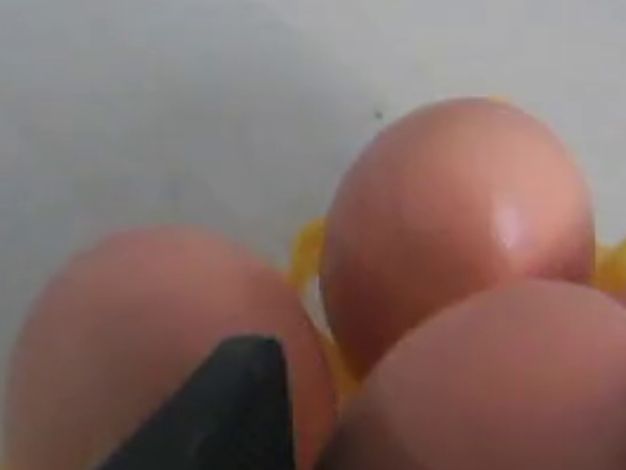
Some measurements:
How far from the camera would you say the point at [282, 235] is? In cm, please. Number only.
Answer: 24.6
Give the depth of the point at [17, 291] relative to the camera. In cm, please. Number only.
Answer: 24.5
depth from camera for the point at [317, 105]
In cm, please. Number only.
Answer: 26.7
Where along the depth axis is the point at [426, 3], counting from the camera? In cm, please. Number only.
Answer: 28.3
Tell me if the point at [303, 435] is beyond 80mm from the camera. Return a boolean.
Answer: True
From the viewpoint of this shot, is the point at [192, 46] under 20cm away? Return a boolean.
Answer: False
